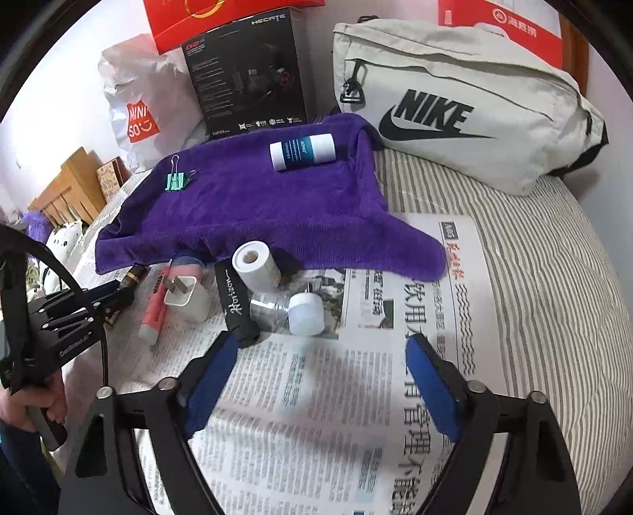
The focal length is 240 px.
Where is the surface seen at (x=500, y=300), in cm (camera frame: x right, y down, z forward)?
(13.9, 2.4, 15.1)

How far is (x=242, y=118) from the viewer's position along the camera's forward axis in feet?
1.242

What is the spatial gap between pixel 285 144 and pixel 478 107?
0.752 ft

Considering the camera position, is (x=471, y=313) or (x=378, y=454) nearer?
(x=378, y=454)

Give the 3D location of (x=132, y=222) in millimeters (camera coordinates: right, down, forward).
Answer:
(-263, -65, 258)

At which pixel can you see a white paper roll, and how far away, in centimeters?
(256, 264), 16.4 centimeters

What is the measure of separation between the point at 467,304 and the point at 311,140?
0.236 metres

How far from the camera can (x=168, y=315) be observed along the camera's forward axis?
0.181m

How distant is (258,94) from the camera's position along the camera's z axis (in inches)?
13.22

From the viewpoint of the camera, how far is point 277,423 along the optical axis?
0.122 meters

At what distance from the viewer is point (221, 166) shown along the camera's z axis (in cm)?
31.9

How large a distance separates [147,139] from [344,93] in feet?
1.236

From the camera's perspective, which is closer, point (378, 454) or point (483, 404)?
point (483, 404)

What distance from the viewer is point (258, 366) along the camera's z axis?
14.9cm

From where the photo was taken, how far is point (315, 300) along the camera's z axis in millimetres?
154

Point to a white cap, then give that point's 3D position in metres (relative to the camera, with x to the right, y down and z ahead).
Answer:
[293, 311], at (-0.018, 0.026, 0.150)

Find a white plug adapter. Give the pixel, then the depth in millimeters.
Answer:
[187, 298], 157 millimeters

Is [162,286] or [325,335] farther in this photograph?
[162,286]

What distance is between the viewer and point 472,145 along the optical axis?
212mm

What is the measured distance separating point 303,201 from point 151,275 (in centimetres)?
18.2
